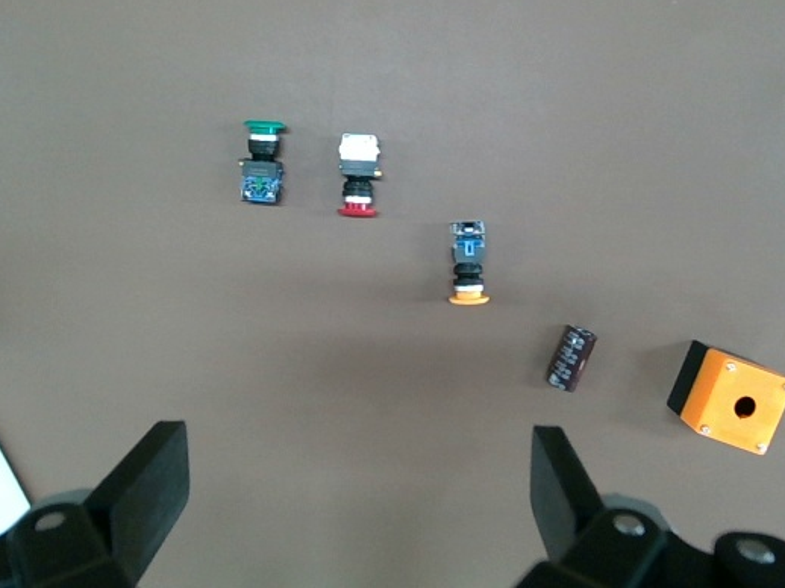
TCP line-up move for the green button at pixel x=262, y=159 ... left by 0.122 m; up by 0.077 m
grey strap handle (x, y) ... not visible
